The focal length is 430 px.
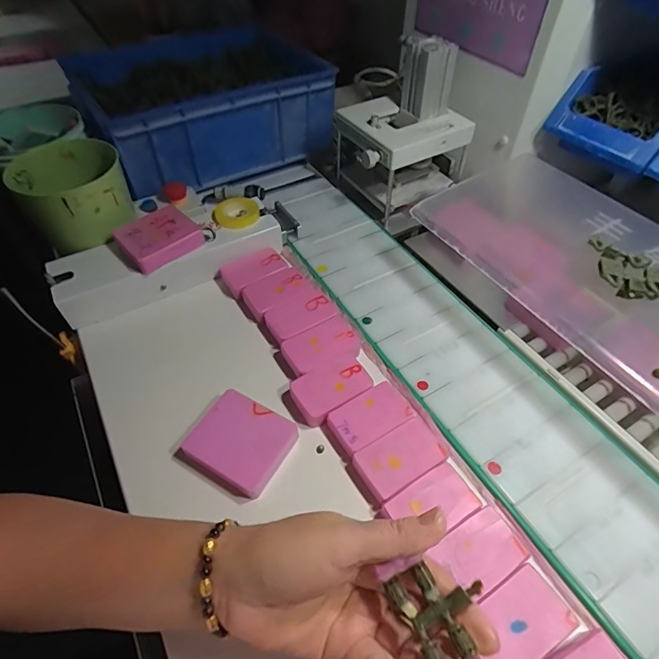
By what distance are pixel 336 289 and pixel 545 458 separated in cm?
27.1

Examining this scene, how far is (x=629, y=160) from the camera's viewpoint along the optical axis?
437 mm

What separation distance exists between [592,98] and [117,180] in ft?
1.767

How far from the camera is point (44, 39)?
41.84 inches

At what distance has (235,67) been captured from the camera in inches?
28.84

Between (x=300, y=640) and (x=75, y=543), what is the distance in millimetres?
153

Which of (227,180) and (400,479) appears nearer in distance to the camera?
(400,479)

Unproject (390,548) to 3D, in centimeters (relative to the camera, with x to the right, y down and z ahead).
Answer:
(3.1, 11.2, 22.2)

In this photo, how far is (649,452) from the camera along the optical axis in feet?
1.254

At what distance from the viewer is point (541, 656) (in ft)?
0.899

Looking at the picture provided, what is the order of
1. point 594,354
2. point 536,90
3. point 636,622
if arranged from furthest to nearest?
1. point 536,90
2. point 594,354
3. point 636,622

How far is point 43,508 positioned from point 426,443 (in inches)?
11.28

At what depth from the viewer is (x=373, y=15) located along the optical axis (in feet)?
3.971

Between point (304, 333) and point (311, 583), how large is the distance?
0.836ft

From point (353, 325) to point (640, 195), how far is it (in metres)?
0.482

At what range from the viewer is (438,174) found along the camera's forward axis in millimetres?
629

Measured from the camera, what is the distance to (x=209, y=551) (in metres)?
0.237

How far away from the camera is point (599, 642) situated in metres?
0.281

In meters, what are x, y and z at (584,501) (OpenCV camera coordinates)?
(0.203, 0.137, 0.345)

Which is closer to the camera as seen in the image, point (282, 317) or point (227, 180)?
point (282, 317)

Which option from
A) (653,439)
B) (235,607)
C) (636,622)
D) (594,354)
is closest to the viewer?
(235,607)

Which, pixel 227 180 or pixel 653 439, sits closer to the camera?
pixel 653 439

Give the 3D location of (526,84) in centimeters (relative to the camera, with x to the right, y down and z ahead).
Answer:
(22.4, -27.8, 49.3)
